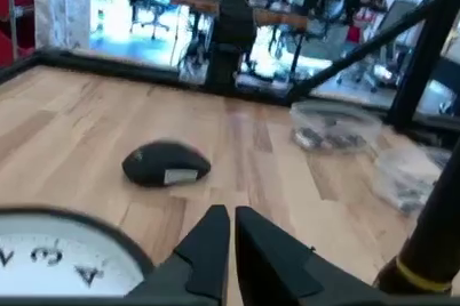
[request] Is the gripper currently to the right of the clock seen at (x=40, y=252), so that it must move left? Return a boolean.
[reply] True
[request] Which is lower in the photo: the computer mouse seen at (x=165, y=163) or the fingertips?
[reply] The fingertips
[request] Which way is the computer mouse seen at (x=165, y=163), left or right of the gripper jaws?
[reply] left
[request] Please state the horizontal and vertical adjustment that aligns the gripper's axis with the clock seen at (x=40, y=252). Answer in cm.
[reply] 13.0 to the left, 10.5 down
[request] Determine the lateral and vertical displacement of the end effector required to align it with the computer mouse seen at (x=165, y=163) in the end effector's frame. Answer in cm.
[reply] 5.0 to the left, 9.1 down
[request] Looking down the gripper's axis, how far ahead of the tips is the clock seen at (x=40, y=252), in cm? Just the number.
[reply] 14.1
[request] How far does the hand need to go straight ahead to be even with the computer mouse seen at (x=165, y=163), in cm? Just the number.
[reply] 29.8
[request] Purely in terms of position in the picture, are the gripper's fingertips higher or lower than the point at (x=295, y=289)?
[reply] Higher
